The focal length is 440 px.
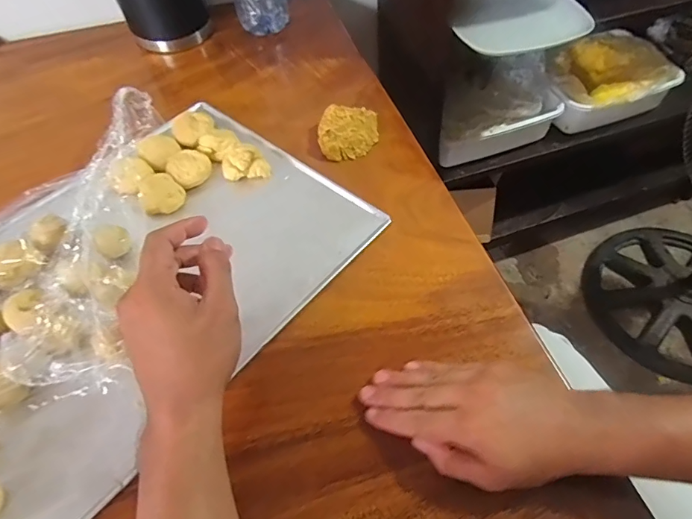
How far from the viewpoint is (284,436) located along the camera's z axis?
365mm

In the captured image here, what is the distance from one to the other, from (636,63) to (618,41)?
0.223 feet

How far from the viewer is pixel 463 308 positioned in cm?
41.6

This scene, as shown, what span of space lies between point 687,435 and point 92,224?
533 mm

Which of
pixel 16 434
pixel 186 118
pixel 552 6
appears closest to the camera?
pixel 16 434

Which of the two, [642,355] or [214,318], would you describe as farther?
[642,355]

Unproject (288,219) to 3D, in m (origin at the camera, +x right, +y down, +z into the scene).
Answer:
(-0.064, -0.045, 0.502)

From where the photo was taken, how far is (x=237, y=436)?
359 mm

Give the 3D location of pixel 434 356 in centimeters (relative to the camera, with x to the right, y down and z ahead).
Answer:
(8.1, 8.8, 39.3)

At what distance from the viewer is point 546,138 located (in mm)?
974

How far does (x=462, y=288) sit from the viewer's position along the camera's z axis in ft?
1.41

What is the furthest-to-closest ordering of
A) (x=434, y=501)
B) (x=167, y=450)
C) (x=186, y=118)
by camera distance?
1. (x=186, y=118)
2. (x=434, y=501)
3. (x=167, y=450)

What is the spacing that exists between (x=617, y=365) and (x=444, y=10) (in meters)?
1.00

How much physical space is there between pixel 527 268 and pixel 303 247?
1.02m

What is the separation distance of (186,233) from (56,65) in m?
0.56

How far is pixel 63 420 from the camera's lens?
1.202ft

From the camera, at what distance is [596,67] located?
1.02 metres

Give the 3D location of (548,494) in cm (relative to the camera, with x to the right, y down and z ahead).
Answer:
(15.5, 18.0, 32.3)

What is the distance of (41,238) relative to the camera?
1.537ft

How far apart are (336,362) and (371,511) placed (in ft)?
0.40

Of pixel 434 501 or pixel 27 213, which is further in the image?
pixel 27 213

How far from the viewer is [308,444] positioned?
0.36 m

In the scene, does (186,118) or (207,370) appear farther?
(186,118)
